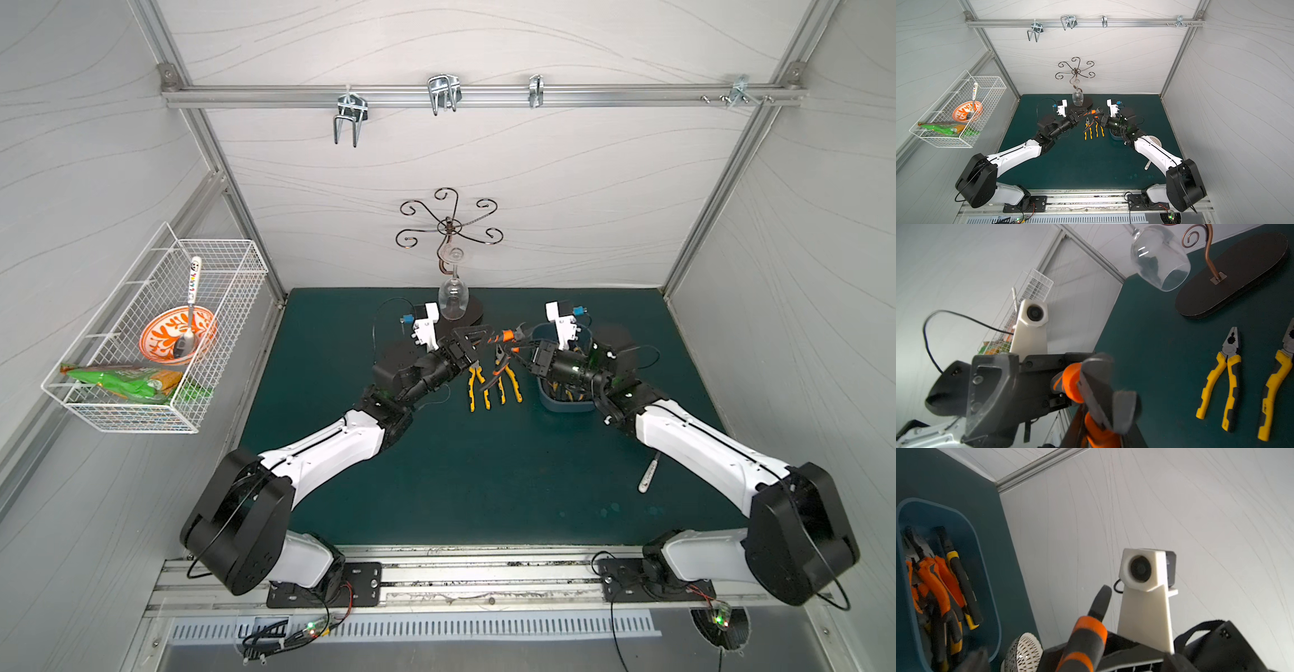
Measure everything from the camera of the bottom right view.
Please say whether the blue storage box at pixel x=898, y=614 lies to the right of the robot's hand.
Nope

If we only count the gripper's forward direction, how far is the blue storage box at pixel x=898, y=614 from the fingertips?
That'd be 15.3 centimetres.

